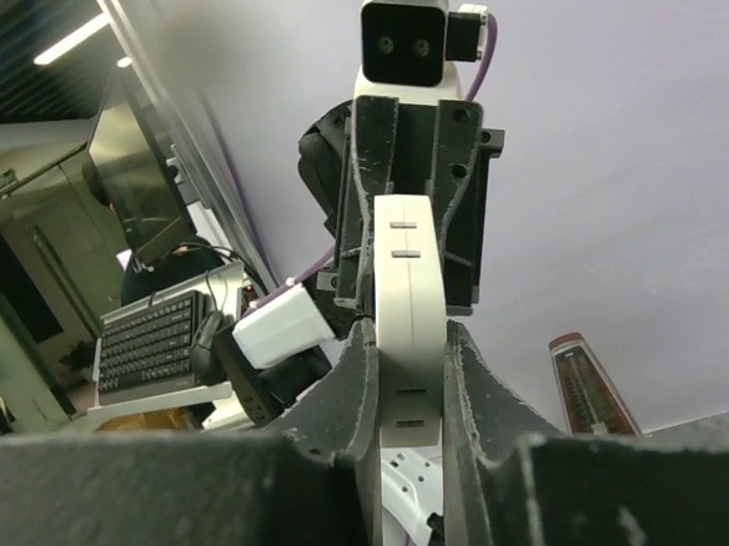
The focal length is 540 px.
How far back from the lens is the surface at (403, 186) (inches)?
10.2

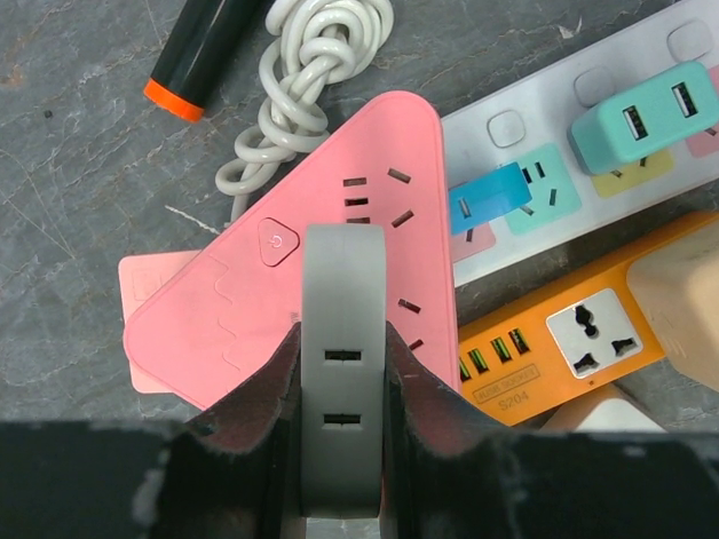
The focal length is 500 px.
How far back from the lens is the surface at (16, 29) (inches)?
12.1

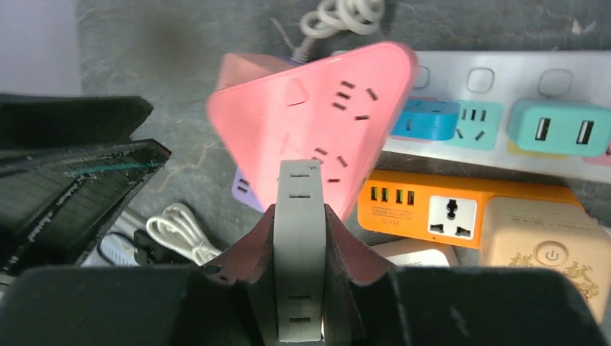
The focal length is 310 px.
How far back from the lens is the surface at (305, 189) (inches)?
4.4

